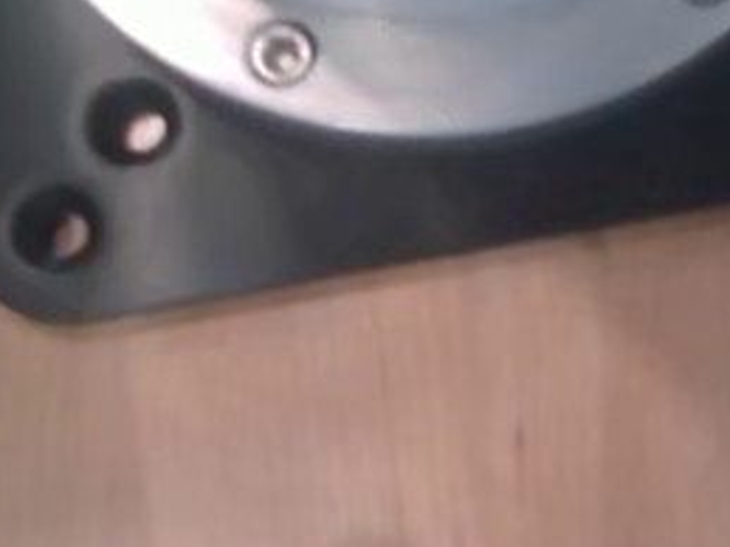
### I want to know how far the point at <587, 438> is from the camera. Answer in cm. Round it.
The camera is 22 cm from the point at <587, 438>.

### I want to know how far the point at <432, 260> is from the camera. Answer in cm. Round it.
The camera is 23 cm from the point at <432, 260>.

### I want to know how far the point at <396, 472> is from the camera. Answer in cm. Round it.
The camera is 22 cm from the point at <396, 472>.

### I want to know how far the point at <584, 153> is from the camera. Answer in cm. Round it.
The camera is 21 cm from the point at <584, 153>.

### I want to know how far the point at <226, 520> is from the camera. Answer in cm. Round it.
The camera is 23 cm from the point at <226, 520>.

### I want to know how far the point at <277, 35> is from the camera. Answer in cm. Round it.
The camera is 21 cm from the point at <277, 35>.

